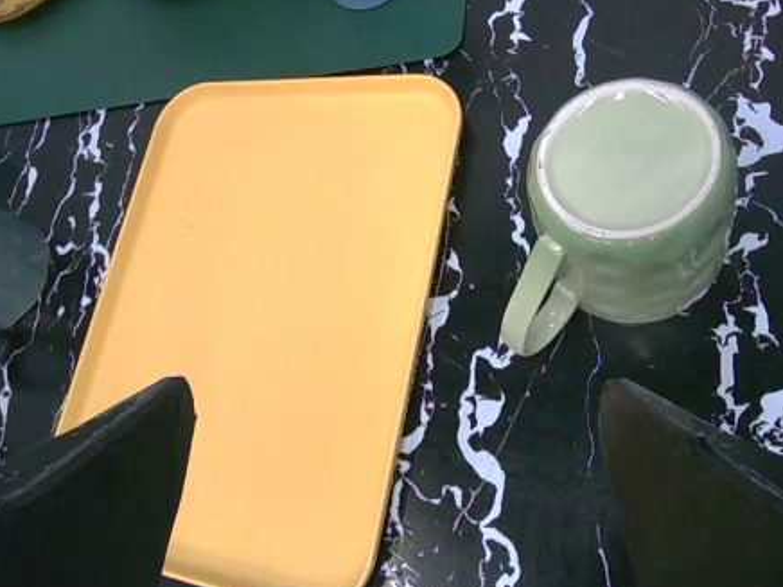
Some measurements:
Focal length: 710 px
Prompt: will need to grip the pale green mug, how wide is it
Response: Around 8.5 centimeters, I'd say.

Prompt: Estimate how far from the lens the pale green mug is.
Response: Roughly 27.2 centimeters from the viewpoint.

